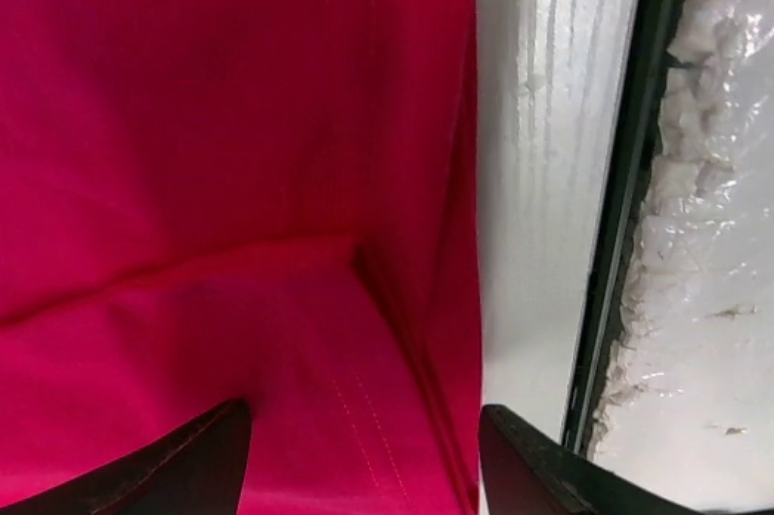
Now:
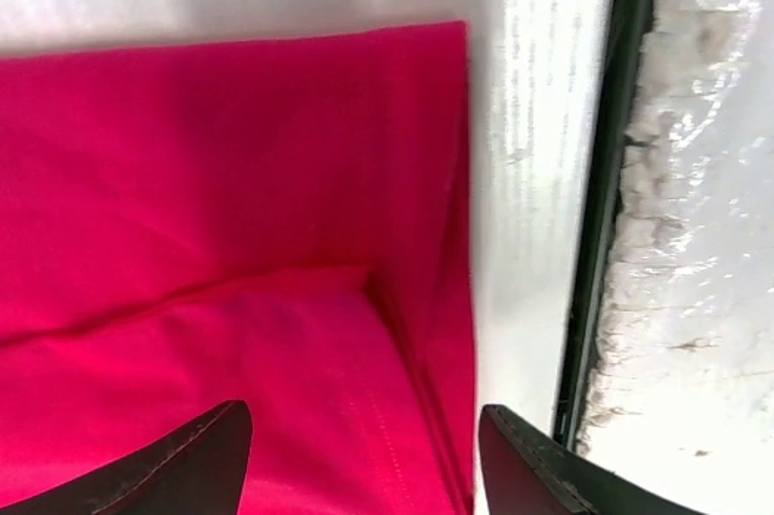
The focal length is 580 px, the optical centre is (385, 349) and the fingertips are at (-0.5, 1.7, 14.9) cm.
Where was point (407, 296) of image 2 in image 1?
[402, 269]
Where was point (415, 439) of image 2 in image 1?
[413, 431]
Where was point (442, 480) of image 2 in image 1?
[444, 471]
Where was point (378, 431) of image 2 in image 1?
[372, 423]
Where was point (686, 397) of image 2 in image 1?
[720, 371]
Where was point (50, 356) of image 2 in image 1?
out of view
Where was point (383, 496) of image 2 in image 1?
[378, 491]
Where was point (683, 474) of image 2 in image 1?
[712, 453]
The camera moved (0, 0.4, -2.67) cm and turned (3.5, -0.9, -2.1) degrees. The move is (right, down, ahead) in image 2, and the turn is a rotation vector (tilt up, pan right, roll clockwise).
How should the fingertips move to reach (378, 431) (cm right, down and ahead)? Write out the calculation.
Match in image 1: (372, 423)
Lens distortion: small
With the camera's turn undone = (372, 423) rotated by (-3.5, 0.9, 2.1) degrees = (378, 459)
Parallax in y = 459 - 431 = 28 px
Pixels from centre = 459 - 349 = 110 px
Depth = (focal length * move down - pixels from centre * move ahead) / parallax = (580 * 0.4 - 110 * (-2.67)) / 28 = (232 - (-293.7)) / 28 = 525.7 / 28 = 18.8 cm
Right of the camera = (x - centre x) * depth / focal length = (378 - 385) * 18.8 / 580 = -0.2 cm
Down from the camera = (y - centre y) * depth / focal length = (431 - 349) * 18.8 / 580 = 2.7 cm
From the fingertips = (right, down, depth) - fingertips = (-0.2, 2.7, 18.8) - (-0.5, 1.7, 14.9) = (0.3, 1.0, 3.9) cm
Between the fingers? no
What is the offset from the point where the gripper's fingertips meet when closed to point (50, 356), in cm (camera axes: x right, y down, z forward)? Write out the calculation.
Match in image 1: out of view, so can't triangulate
Depth by eye ~ 17.3 cm
Right of the camera = (x - centre x) * depth / focal length = (50 - 385) * 17.3 / 580 = -10.0 cm
Down from the camera = (y - centre y) * depth / focal length = (356 - 349) * 17.3 / 580 = 0.2 cm
From the fingertips = (right, down, depth) - fingertips = (-10.0, 0.2, 17.3) - (-0.5, 1.7, 14.9) = (-9.5, -1.5, 2.4) cm
Between the fingers? no
